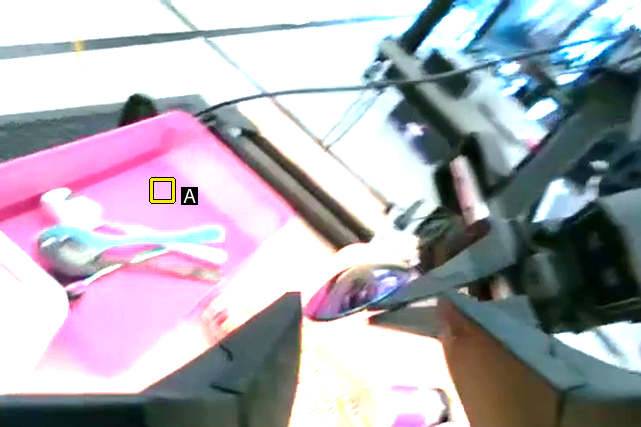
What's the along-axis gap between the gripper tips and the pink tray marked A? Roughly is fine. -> About 36 cm along the axis.
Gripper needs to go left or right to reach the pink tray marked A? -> Pretty sure it's left.
